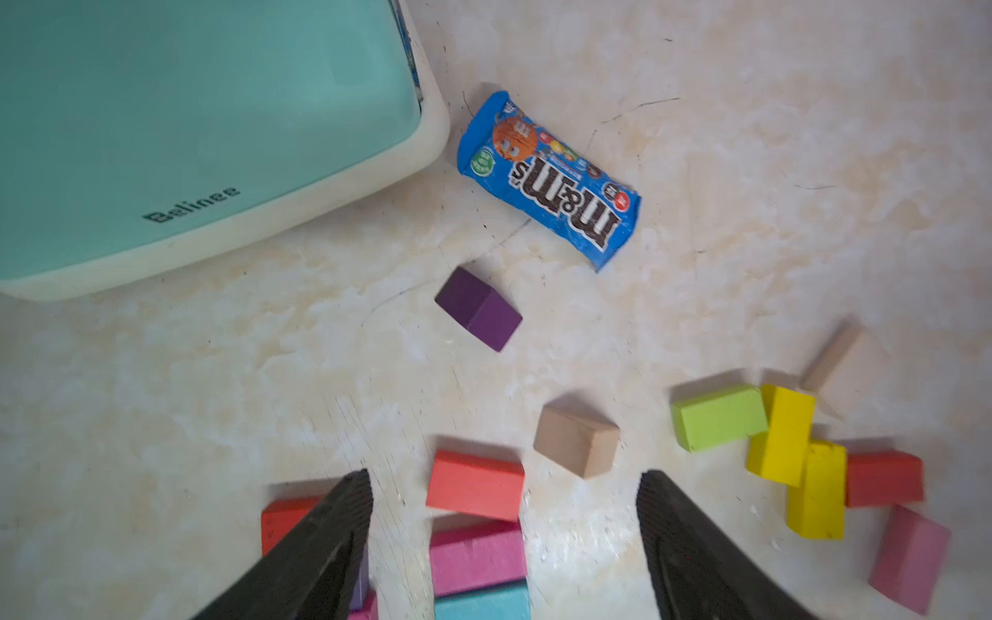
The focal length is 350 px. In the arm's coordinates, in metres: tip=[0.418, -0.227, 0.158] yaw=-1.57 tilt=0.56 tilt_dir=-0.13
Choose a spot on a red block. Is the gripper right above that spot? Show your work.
Red block: at (477, 485)
Going straight down, the gripper lands at: (482, 394)
Gap right in the picture ≈ -0.004 m
Gap up in the picture ≈ -0.052 m
Picture right, in the arm's axes = (cos(yaw), sin(yaw)) = (cos(-1.57), sin(-1.57)) = (0.001, -1.000)
Picture up, in the arm's axes = (-sin(yaw), cos(yaw)) = (1.000, 0.001)
Move = gap right · picture right + gap up · picture up = -0.004 · (0.001, -1.000) + (-0.052) · (1.000, 0.001) = (-0.052, 0.004) m
Goal = tip + move = (0.418, -0.227) + (-0.052, 0.004) = (0.366, -0.223) m
Distance to move = √((-0.052)² + 0.004²) = 0.052 m
Lined up (within 0.02 m)? 0.052 ≥ 0.02, so no
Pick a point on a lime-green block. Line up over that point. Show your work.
Lime-green block: at (714, 418)
Going straight down, the gripper lands at: (482, 394)
Gap right in the picture ≈ 0.160 m
Gap up in the picture ≈ -0.016 m
Picture right, in the arm's axes = (cos(yaw), sin(yaw)) = (cos(-1.57), sin(-1.57)) = (0.001, -1.000)
Picture up, in the arm's axes = (-sin(yaw), cos(yaw)) = (1.000, 0.001)
Move = gap right · picture right + gap up · picture up = 0.160 · (0.001, -1.000) + (-0.016) · (1.000, 0.001) = (-0.016, -0.160) m
Goal = tip + move = (0.418, -0.227) + (-0.016, -0.160) = (0.402, -0.387) m
Distance to move = √((-0.016)² + (-0.160)²) = 0.161 m
Lined up already (within 0.02 m)? 0.161 ≥ 0.02, so no
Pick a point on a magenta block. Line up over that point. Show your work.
Magenta block: at (477, 556)
Going straight down, the gripper lands at: (482, 394)
Gap right in the picture ≈ -0.004 m
Gap up in the picture ≈ -0.093 m
Picture right, in the arm's axes = (cos(yaw), sin(yaw)) = (cos(-1.57), sin(-1.57)) = (0.001, -1.000)
Picture up, in the arm's axes = (-sin(yaw), cos(yaw)) = (1.000, 0.001)
Move = gap right · picture right + gap up · picture up = -0.004 · (0.001, -1.000) + (-0.093) · (1.000, 0.001) = (-0.093, 0.004) m
Goal = tip + move = (0.418, -0.227) + (-0.093, 0.004) = (0.325, -0.223) m
Distance to move = √((-0.093)² + 0.004²) = 0.093 m
Lined up already (within 0.02 m)? 0.093 ≥ 0.02, so no
